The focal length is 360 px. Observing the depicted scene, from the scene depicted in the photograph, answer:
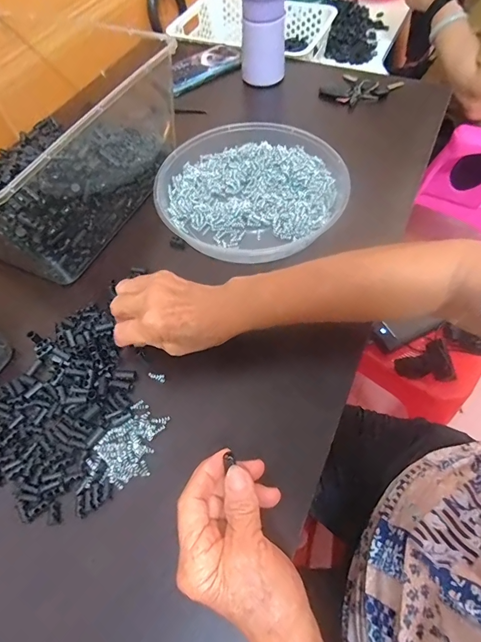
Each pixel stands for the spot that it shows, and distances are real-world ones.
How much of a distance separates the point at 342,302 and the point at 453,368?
15.89 inches

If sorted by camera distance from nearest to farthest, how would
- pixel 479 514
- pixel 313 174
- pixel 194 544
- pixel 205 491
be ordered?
pixel 194 544, pixel 205 491, pixel 479 514, pixel 313 174

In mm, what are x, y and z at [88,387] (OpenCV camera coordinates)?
(-143, 62, 340)

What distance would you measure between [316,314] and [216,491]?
169mm

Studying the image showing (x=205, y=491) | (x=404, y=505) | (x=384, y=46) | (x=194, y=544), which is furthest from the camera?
(x=384, y=46)

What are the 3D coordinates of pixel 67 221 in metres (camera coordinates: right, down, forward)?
(-0.181, -0.104, 0.377)

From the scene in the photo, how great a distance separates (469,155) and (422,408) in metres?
0.527

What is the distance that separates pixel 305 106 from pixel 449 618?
26.88 inches

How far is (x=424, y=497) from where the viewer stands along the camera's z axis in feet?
1.114

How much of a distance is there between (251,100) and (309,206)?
1.088 ft

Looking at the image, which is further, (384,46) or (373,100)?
(384,46)

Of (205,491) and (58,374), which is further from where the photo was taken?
(58,374)

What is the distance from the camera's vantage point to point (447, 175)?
0.832 metres

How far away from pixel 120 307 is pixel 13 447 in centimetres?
15.8

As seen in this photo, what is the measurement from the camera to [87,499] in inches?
11.68

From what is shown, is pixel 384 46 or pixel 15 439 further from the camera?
pixel 384 46

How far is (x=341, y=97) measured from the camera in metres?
0.586

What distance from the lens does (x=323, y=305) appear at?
1.062 ft

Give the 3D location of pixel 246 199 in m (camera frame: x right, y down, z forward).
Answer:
(0.008, -0.158, 0.471)

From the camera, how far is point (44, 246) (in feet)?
1.196

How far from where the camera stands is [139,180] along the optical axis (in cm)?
46.4

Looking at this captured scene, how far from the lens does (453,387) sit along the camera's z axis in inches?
24.31

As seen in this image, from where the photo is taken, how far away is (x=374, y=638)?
308 mm
